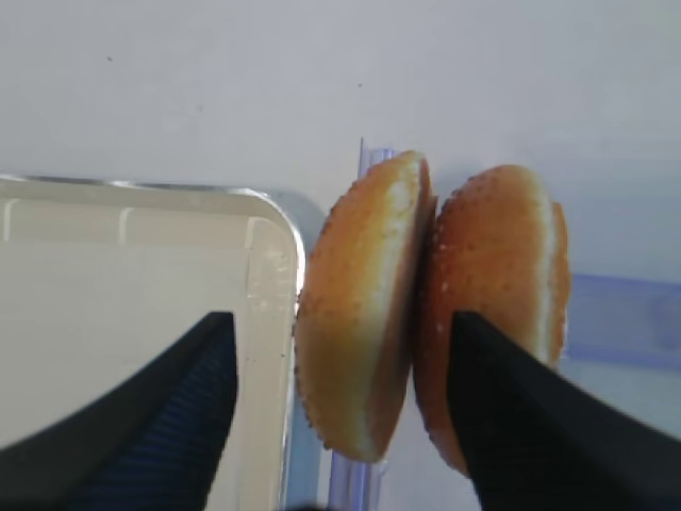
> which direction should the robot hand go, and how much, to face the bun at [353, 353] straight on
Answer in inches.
right by 0.1in, down by 0.1in
